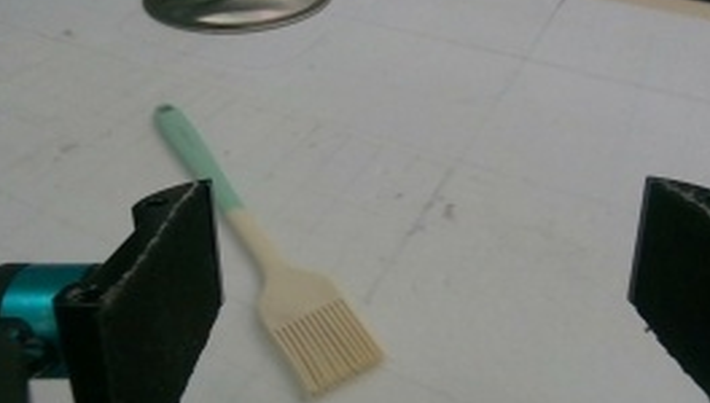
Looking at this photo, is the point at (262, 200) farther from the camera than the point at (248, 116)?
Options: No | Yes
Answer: No
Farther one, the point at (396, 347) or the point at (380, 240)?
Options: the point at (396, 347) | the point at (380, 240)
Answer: the point at (380, 240)
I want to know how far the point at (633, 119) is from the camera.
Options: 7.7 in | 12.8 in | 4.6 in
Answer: 12.8 in
